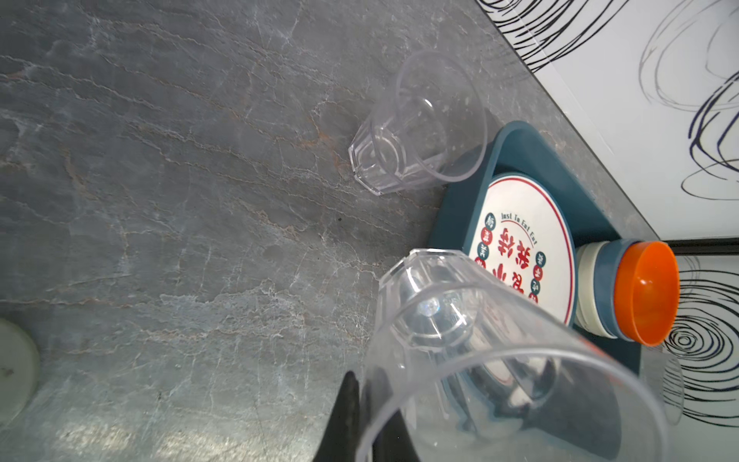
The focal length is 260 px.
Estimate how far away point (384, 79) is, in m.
0.265
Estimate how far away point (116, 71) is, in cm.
16.6
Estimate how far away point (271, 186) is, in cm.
20.6
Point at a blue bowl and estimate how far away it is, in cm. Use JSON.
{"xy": [609, 257], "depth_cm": 30.4}
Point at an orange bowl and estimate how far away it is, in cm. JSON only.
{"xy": [647, 276], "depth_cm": 32.2}
